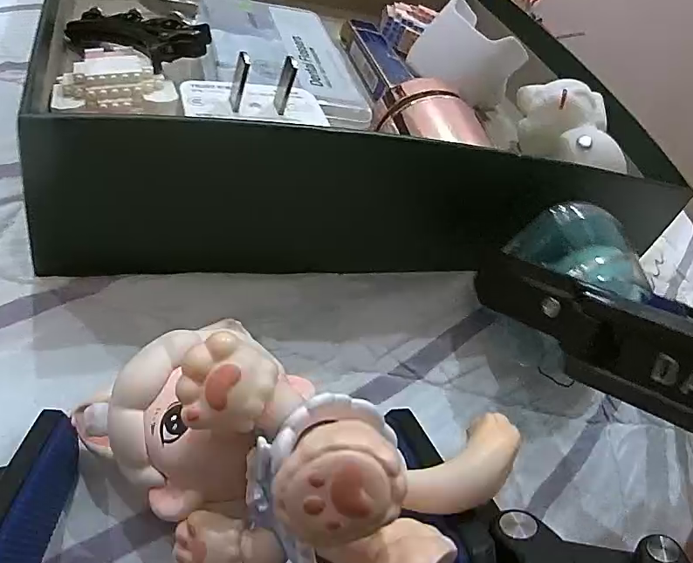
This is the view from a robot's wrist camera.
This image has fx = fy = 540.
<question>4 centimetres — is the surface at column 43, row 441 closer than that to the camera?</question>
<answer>no</answer>
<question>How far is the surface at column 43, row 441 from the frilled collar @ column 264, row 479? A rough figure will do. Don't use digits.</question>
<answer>four centimetres</answer>
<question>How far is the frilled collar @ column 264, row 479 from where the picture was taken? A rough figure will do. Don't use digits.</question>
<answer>eight centimetres</answer>
